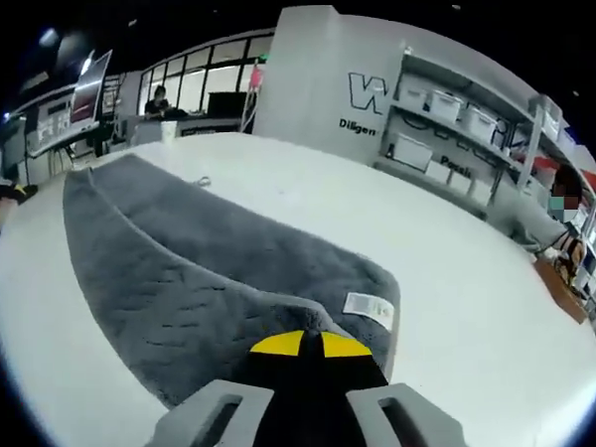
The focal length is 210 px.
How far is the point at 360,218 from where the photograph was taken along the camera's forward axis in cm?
35.3

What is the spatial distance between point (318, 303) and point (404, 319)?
0.094 metres

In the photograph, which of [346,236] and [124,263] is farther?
[346,236]

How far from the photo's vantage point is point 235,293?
153mm

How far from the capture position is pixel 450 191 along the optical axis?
64.38 inches

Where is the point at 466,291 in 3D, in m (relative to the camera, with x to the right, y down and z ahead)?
(0.245, 0.095, 0.222)

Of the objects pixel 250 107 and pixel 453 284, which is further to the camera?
pixel 250 107

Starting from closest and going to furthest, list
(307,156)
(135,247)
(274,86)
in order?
(135,247), (307,156), (274,86)

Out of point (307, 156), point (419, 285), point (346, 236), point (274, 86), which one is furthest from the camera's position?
point (274, 86)

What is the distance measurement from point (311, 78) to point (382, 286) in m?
2.739

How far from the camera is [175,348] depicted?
100 millimetres

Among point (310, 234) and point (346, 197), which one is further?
point (346, 197)

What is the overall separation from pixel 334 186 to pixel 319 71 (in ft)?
8.059

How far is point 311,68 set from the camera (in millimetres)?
2113

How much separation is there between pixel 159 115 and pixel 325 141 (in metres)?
2.339

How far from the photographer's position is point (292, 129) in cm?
253.9

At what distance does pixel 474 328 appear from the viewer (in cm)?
16.1

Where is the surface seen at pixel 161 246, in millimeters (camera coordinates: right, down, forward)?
(-140, 22, 182)

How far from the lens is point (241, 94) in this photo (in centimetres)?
288.5

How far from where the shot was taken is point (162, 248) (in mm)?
179

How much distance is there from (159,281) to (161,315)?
0.116 ft

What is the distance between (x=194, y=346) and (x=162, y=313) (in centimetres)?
3.8

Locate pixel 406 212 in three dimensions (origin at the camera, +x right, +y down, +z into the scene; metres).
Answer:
(0.252, -0.030, 0.443)
